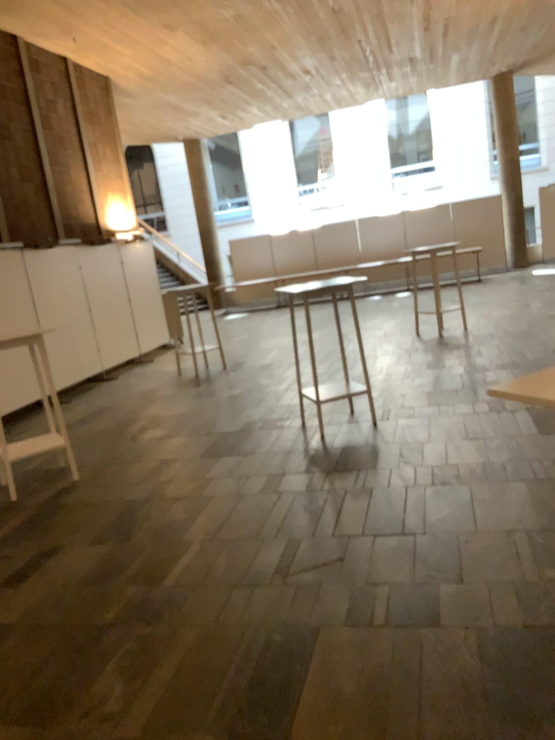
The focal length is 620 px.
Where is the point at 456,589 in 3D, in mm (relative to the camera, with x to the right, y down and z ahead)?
(764, 964, 2633)

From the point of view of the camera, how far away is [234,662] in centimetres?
238

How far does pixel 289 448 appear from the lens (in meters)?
4.78

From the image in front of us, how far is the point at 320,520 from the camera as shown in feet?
11.5

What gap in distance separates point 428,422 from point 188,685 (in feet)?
9.93

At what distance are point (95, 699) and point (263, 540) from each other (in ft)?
4.10

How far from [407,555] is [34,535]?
2.33 m

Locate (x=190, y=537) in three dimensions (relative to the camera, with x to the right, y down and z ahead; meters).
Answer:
(-0.48, 1.00, 3.52)

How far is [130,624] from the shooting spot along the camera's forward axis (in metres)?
2.76

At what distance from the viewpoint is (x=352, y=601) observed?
2656 mm

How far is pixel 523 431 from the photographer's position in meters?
4.39

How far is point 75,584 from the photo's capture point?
3201 mm

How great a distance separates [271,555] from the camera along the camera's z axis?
318cm

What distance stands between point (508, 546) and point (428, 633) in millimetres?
770

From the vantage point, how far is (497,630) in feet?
7.68

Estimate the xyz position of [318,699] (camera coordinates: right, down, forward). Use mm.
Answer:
(143, 1150, 2119)
